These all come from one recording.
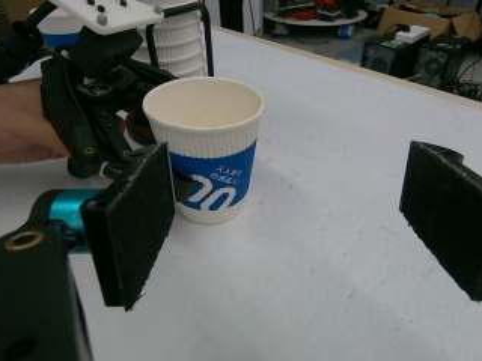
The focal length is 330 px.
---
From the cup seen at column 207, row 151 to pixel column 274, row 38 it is three thousand thirty millimetres.
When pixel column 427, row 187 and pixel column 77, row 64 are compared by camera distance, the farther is pixel column 77, row 64.
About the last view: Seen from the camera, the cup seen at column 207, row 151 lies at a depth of two hundred five millimetres.
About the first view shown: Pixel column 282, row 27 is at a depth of three thousand twenty-two millimetres.
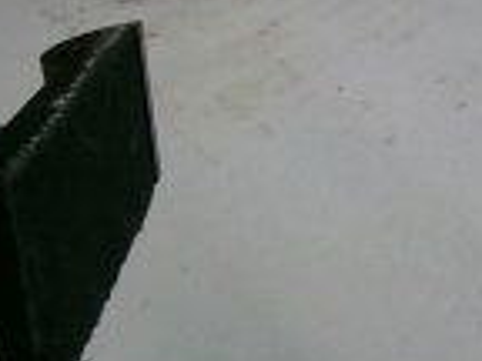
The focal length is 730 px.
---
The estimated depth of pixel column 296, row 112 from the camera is two hundred fifty-seven millimetres.
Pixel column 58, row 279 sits eighty-three millimetres from the camera.
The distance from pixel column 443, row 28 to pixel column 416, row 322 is one hundred thirty-seven millimetres.
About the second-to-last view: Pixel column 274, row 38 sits two thousand nine hundred thirty-seven millimetres from the camera.
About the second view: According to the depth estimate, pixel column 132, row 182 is one hundred five millimetres from the camera.
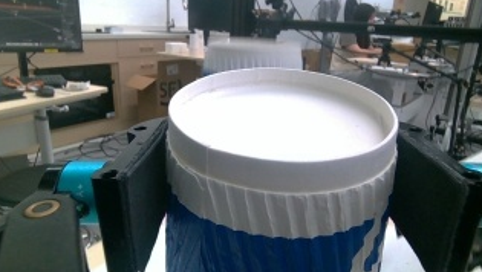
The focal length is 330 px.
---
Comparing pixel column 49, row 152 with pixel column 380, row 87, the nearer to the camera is pixel column 49, row 152.
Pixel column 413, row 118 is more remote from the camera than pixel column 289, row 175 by three thousand thirty-five millimetres.
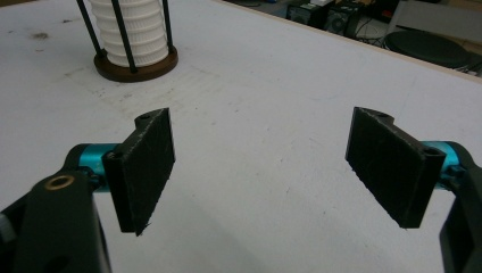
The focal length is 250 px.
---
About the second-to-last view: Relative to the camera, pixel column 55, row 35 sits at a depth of one thousand seven hundred twenty-four millimetres.
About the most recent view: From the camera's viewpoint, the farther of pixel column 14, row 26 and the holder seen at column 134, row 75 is pixel column 14, row 26.
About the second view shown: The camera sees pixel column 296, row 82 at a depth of two hundred sixty-eight millimetres.
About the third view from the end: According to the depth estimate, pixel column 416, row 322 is one hundred ninety-six millimetres from the camera.
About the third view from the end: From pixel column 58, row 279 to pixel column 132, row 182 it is twenty-five millimetres.
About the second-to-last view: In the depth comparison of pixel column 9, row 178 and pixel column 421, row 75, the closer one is pixel column 9, row 178.
